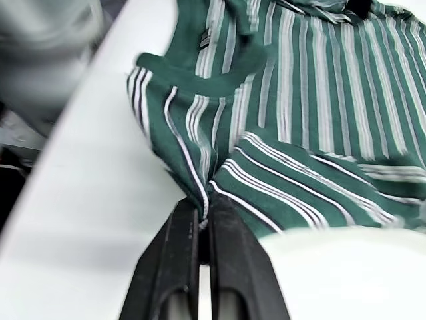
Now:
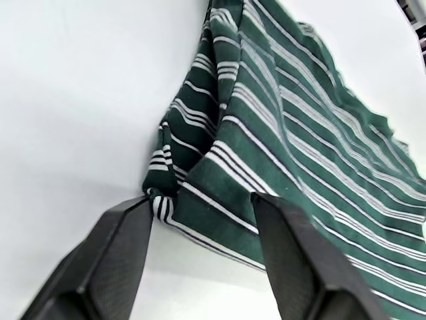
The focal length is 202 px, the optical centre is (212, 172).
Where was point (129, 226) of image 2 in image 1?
on the gripper
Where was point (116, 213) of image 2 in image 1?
on the gripper
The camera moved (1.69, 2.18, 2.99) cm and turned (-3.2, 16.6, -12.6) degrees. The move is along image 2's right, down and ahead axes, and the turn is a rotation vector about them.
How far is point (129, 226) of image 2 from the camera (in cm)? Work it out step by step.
Same point in image 1: it moves with the camera, so can't triangulate
Estimated depth ~ 7.1 cm
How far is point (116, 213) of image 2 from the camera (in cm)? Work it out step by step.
Same point in image 1: it moves with the camera, so can't triangulate
Estimated depth ~ 7.0 cm
